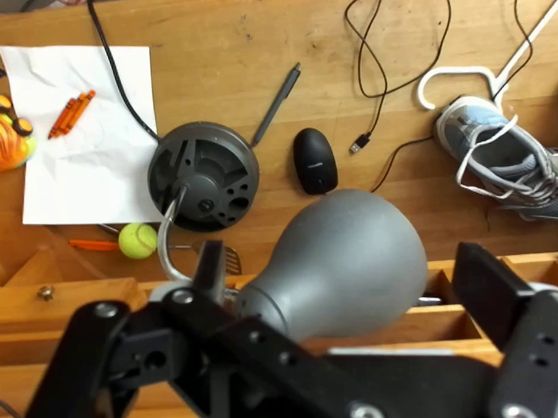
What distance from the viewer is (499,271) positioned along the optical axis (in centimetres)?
13.5

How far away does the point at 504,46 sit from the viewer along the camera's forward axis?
1.972 ft

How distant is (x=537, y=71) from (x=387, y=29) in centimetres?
22.1

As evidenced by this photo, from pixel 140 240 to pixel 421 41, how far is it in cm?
51.1

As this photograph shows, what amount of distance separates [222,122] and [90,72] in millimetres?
201

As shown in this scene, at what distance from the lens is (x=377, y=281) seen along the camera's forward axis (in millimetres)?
321

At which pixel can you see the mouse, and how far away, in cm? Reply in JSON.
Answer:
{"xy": [315, 161], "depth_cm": 64.3}

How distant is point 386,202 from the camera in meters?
0.353

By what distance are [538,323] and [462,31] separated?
0.589 meters

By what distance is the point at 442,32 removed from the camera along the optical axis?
594 mm

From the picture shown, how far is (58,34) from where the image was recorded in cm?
58.1

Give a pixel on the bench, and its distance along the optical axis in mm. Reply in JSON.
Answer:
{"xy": [225, 40], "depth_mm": 589}

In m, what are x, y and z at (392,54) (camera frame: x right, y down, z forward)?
(0.158, -0.217, 0.605)

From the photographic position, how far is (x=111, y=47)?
0.587 metres

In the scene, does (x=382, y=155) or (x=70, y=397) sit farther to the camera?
(x=382, y=155)

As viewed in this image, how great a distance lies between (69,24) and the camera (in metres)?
0.575

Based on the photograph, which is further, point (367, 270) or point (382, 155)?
point (382, 155)

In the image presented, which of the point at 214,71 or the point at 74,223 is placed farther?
the point at 74,223

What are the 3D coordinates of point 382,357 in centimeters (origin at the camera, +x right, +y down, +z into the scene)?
(2.3, 3.3, 9.7)
